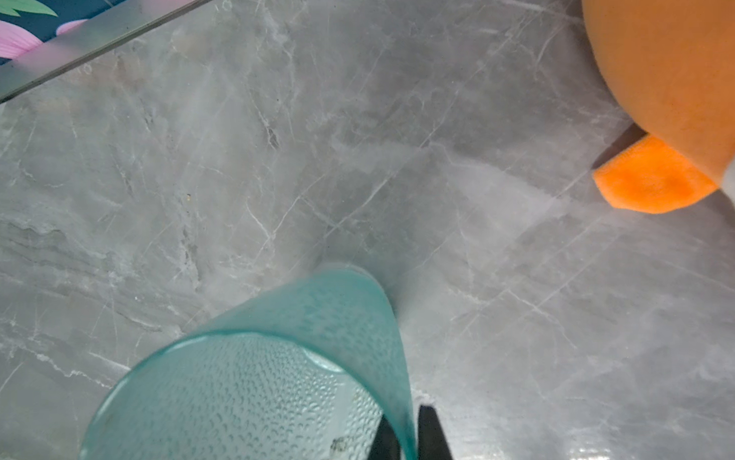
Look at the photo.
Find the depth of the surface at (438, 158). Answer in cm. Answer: Approx. 18cm
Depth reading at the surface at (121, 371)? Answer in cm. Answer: Approx. 25cm
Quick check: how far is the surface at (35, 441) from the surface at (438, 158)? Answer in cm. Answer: Approx. 35cm
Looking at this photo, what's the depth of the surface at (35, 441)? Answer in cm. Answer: Approx. 27cm
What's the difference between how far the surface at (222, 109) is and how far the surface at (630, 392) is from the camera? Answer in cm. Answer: Approx. 6cm
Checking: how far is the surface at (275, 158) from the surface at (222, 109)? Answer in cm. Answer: Approx. 4cm
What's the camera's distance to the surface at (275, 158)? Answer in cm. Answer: Approx. 21cm
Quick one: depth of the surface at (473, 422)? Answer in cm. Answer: Approx. 18cm
